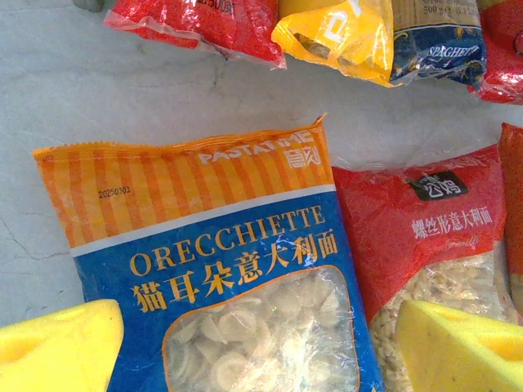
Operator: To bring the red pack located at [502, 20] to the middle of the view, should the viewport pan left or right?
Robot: right
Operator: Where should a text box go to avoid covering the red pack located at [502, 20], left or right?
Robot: left
